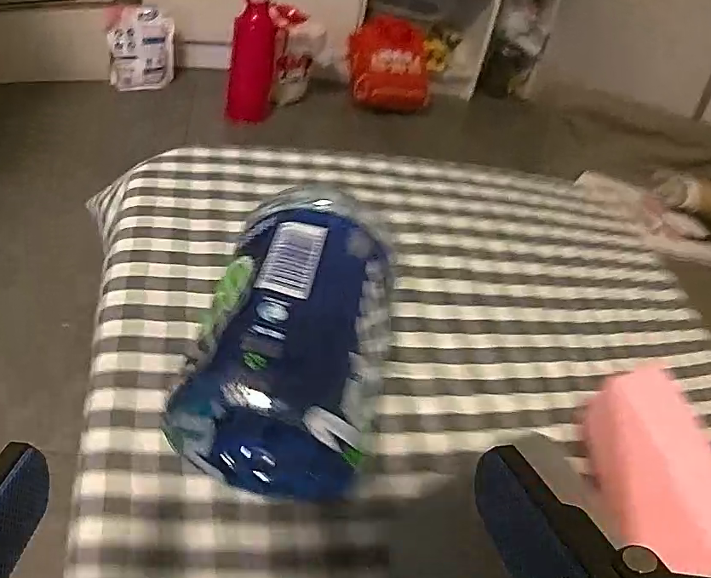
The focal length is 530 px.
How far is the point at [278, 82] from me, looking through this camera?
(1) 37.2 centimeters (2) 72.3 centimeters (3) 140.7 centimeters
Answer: 3
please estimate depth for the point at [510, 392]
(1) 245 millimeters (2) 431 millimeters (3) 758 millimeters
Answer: 1
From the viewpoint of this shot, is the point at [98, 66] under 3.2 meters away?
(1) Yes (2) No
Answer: 1
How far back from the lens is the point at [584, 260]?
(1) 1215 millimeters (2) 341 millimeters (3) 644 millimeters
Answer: 2
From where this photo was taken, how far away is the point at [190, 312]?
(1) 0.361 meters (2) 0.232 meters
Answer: 2
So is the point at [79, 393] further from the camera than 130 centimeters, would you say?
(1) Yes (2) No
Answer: 2
